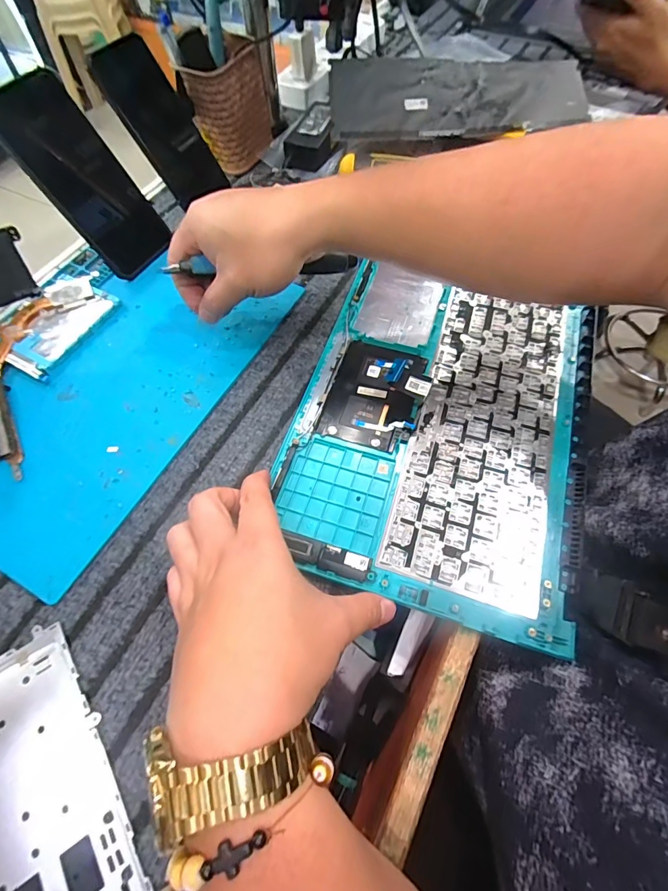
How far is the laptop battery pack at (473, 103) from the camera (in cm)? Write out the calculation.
Edge pixels: (330, 98), (587, 98)
Real size across the line of sight ~ 31.6 cm
Apparent size = 587 - 330 = 257 px
Focal length ~ 420 px
Depth = focal length * real size / apparent size = 420 * 31.6 / 257 = 51.6 cm
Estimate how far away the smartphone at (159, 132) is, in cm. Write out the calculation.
Edge pixels: (107, 44), (210, 193)
Real size across the line of sight ~ 19.5 cm
Apparent size = sqrt((210 - 107)**2 + (193 - 44)**2) = 181 px
Depth = focal length * real size / apparent size = 420 * 19.5 / 181 = 45.2 cm
